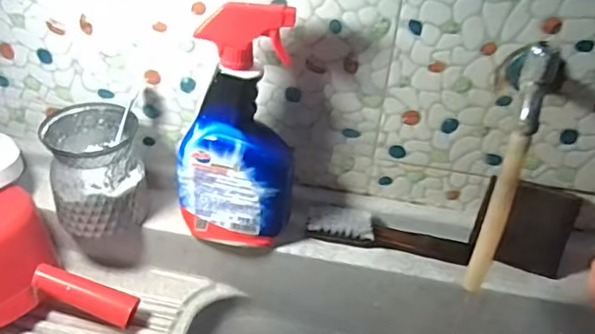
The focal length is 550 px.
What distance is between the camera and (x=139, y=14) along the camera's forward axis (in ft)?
1.945

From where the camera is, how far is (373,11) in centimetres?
54.3

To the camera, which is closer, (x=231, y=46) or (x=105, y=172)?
(x=231, y=46)

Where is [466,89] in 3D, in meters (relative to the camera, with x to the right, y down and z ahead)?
(0.175, -0.080, 0.572)

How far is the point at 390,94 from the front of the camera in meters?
0.596

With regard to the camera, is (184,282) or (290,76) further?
(184,282)

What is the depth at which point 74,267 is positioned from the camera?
2.230 feet

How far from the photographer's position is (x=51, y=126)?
2.014 ft

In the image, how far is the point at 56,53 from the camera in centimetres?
64.2

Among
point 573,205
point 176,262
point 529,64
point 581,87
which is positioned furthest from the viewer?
point 176,262

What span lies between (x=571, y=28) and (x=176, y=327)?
1.677 ft

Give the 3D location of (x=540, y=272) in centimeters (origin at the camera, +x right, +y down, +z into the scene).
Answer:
(27.3, 11.9, 62.0)

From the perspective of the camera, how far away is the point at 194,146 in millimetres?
578

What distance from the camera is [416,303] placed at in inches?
24.77

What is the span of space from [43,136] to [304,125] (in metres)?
0.284

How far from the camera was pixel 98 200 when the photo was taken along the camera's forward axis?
1.974 feet

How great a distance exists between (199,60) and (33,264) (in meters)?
0.280

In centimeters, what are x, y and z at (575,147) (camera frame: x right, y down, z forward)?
(29.6, -2.1, 58.7)

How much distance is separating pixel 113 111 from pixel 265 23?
23.3cm

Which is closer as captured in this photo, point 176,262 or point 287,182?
point 287,182

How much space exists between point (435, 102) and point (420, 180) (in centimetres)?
10.6

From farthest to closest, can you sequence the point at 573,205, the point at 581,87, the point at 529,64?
the point at 573,205
the point at 581,87
the point at 529,64

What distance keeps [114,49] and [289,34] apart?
0.207m
